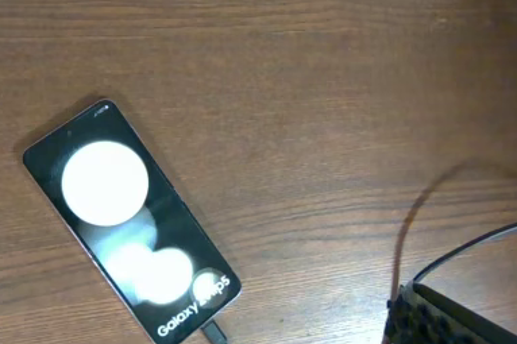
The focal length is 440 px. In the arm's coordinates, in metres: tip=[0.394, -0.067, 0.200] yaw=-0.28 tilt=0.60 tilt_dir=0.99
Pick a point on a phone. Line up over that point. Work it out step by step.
Phone: at (130, 220)
Spot straight below the gripper: (135, 232)
Error right in the picture ≈ -0.003 m
Error up in the picture ≈ 0.007 m
Picture right, in the arm's axes = (cos(yaw), sin(yaw)) = (cos(-0.28), sin(-0.28)) = (0.961, -0.276)
Picture up, in the arm's axes = (-sin(yaw), cos(yaw)) = (0.276, 0.961)
Move = error right × picture right + error up × picture up = -0.003 × (0.961, -0.276) + 0.007 × (0.276, 0.961) = (-0.001, 0.008) m
Target = tip + move = (0.394, -0.067) + (-0.001, 0.008) = (0.393, -0.059) m
Distance to move = √((-0.001)² + 0.008²) = 0.008 m
Lined up to begin with (within 0.02 m)? 0.008 < 0.02, so yes
